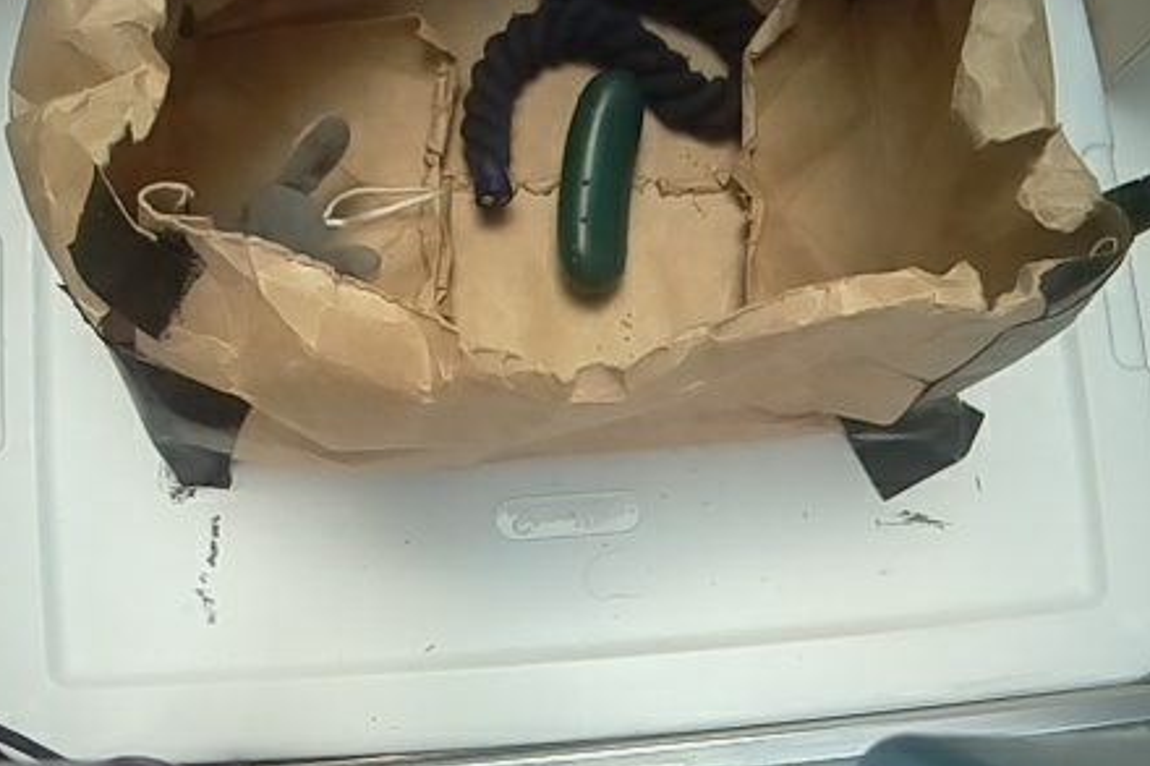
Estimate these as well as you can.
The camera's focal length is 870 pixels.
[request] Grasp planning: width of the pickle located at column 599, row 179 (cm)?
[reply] ~2.3 centimeters
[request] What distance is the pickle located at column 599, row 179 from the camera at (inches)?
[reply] ~10.9 inches
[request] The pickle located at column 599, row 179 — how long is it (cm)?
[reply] ~7.5 centimeters
